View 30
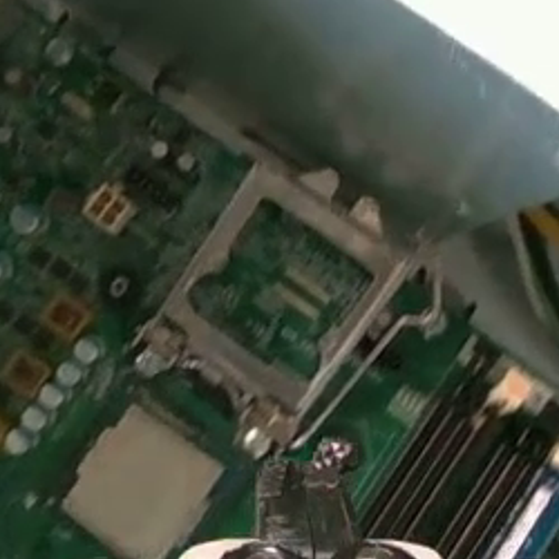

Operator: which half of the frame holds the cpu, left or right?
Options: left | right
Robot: left
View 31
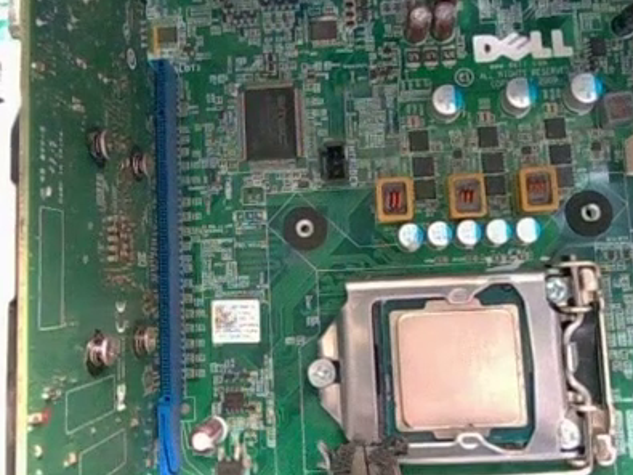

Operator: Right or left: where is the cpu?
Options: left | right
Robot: right
